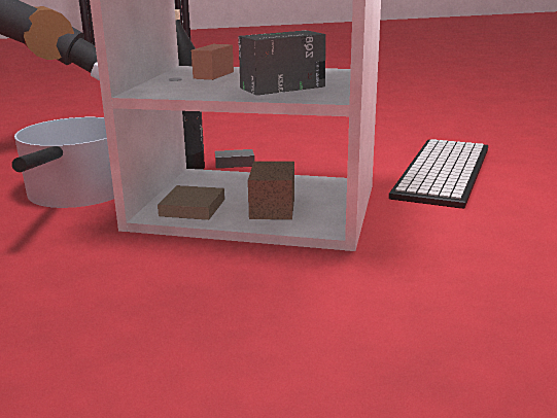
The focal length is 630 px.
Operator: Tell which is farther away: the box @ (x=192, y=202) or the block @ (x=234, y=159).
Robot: block
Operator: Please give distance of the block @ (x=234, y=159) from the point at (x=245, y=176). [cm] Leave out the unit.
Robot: 10.6
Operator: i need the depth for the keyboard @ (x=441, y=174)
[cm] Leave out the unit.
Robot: 119.2
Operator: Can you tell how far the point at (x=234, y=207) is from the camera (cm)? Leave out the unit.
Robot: 105.7
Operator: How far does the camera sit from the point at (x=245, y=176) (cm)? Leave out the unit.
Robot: 120.2
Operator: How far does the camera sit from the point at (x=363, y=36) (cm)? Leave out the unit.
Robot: 81.7
